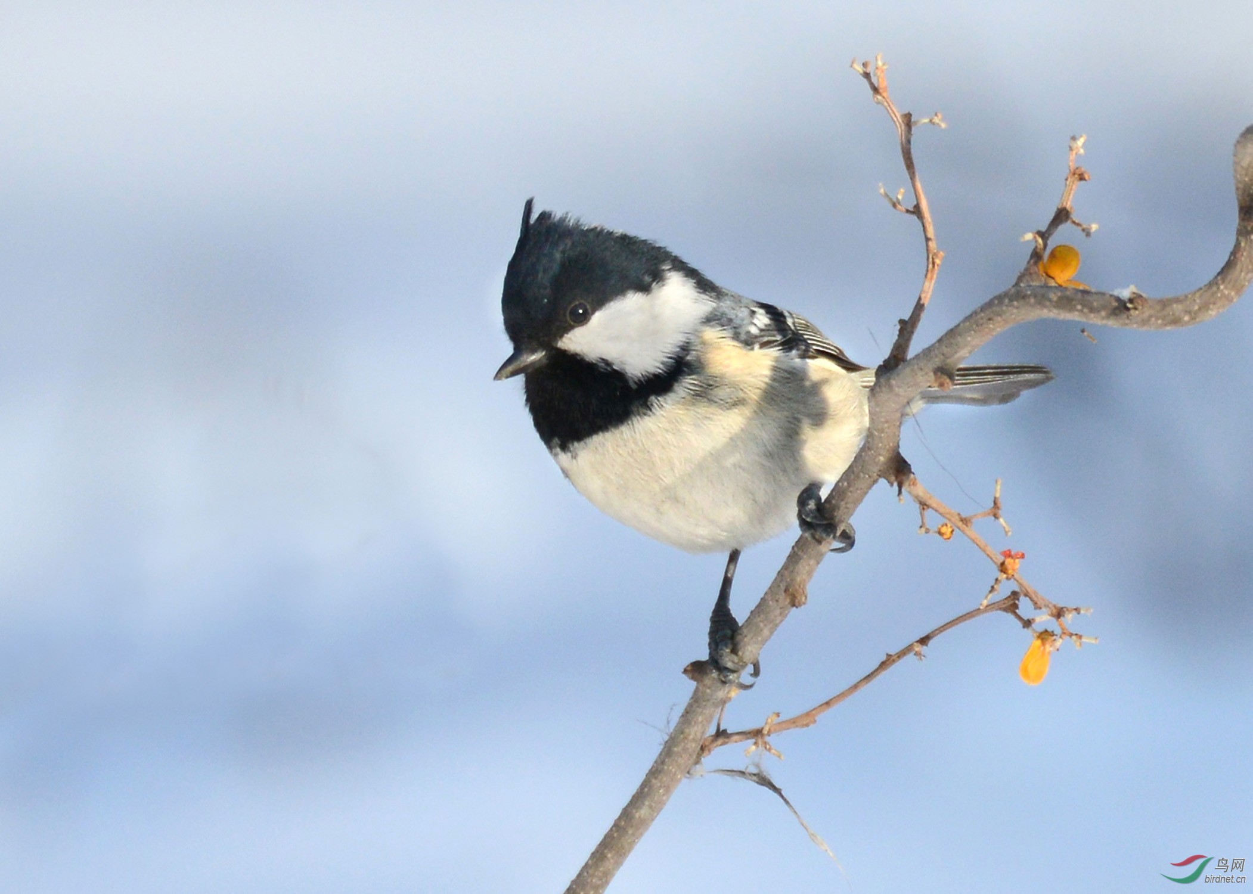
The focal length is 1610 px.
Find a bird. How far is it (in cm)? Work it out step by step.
Position in the image: (691, 394)
Opposite edges: (502, 297), (841, 469)
Size in the image = sqrt((841 - 502)**2 + (469 - 297)**2) = 380 px
Physical size ~ 6.7 cm
Depth = focal length * physical size / size in the image = 1610 * 6.7 / 380 = 28.4 cm
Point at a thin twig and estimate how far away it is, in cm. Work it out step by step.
Position in the image: (856, 686)
Opposite edges: (703, 756), (1019, 596)
Size in the image = sqrt((1019 - 703)**2 + (756 - 596)**2) = 354 px
Physical size ~ 5.4 cm
Depth = focal length * physical size / size in the image = 1610 * 5.4 / 354 = 24.6 cm
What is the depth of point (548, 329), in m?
0.28
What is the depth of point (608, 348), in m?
0.28
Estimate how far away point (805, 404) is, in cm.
29.0
